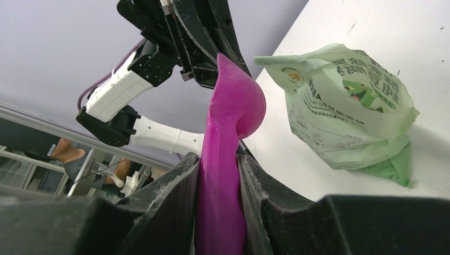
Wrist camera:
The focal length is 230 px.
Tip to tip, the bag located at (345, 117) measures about 26.0 centimeters.
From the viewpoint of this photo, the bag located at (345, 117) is 29.3 centimeters away.
